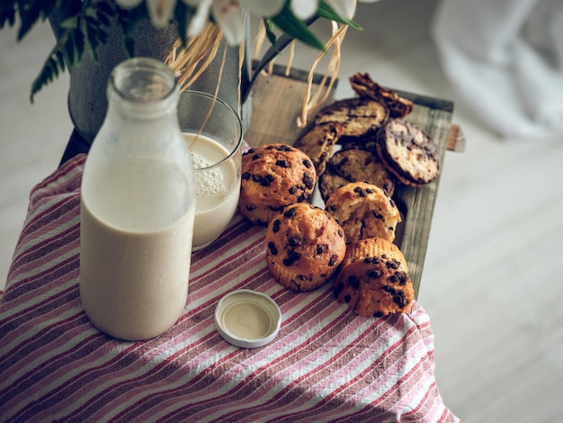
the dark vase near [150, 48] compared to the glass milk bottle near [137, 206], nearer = glass milk bottle
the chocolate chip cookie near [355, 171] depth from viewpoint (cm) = 96.5
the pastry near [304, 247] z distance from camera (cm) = 84.4
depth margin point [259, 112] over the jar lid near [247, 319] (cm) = 19.3
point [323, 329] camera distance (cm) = 86.0
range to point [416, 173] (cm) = 97.3
